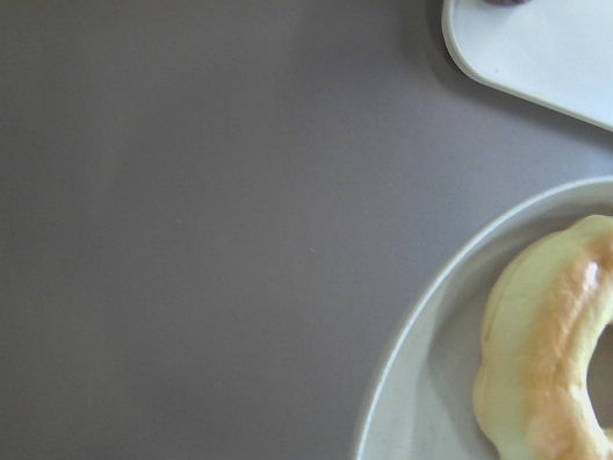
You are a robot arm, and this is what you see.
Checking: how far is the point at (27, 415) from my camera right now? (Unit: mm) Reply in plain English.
The z-distance from the camera to the point at (27, 415) is 221 mm.

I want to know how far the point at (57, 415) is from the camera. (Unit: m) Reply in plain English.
The estimated depth of the point at (57, 415) from the camera is 0.226 m.

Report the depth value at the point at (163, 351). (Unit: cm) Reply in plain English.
The point at (163, 351) is at a depth of 24.5 cm.

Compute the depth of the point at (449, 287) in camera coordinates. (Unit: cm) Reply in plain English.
Measured from the camera, the point at (449, 287) is 18.0 cm away.

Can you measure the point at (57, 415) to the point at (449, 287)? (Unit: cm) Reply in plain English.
As the crow flies, the point at (57, 415) to the point at (449, 287) is 16.9 cm.

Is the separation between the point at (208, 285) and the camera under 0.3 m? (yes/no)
Yes

